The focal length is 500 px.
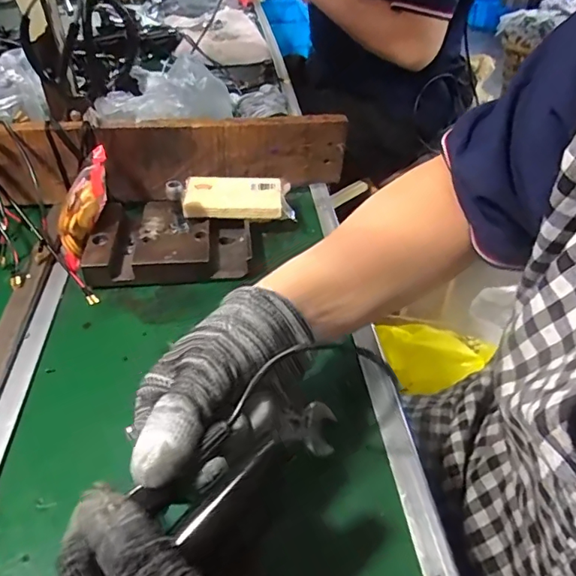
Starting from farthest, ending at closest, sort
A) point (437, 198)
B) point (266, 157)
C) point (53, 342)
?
point (266, 157)
point (53, 342)
point (437, 198)

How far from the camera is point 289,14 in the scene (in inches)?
73.16

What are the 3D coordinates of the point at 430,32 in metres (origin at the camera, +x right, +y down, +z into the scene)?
(0.208, -0.377, 0.734)

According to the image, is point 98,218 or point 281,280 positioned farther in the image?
point 98,218

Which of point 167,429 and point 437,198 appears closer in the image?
point 167,429

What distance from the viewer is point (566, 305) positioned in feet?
0.771

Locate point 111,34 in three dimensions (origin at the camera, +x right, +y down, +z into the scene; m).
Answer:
(-0.321, -0.461, 0.859)

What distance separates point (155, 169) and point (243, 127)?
0.104 metres

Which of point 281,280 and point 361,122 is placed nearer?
point 281,280

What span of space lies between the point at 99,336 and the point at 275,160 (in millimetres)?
253

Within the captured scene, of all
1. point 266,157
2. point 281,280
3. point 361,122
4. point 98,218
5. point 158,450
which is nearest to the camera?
point 158,450

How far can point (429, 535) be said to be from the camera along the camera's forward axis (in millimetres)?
288

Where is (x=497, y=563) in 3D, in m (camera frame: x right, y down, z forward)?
(0.126, 0.167, 0.329)

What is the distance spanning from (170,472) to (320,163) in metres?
0.389

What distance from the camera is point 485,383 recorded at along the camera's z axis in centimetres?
43.0

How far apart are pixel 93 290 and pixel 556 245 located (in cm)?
35.7

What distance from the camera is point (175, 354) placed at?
0.850ft

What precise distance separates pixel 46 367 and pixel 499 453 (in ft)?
1.080

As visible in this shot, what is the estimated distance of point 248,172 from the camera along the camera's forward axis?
1.708 feet

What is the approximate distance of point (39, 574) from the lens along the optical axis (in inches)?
10.75

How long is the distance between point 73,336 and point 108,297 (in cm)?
4.9

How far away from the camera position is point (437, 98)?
916 mm

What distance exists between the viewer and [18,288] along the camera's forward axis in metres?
0.424
